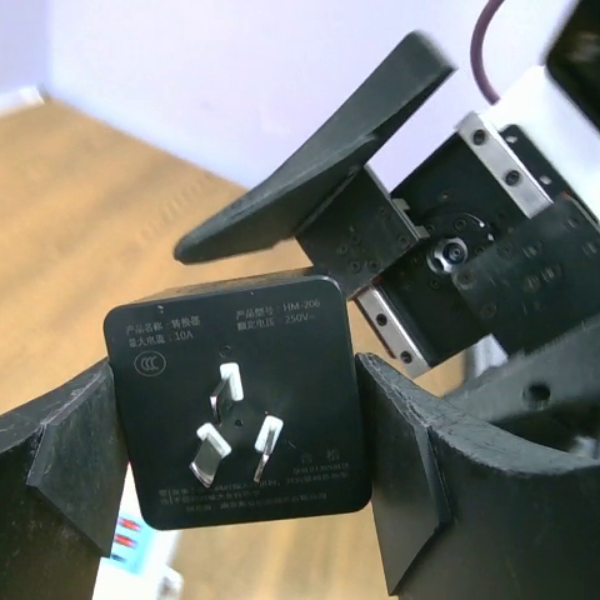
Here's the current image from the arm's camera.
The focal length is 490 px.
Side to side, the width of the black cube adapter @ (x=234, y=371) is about 0.06 m.
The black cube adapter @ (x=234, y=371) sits 0.12 m from the camera.
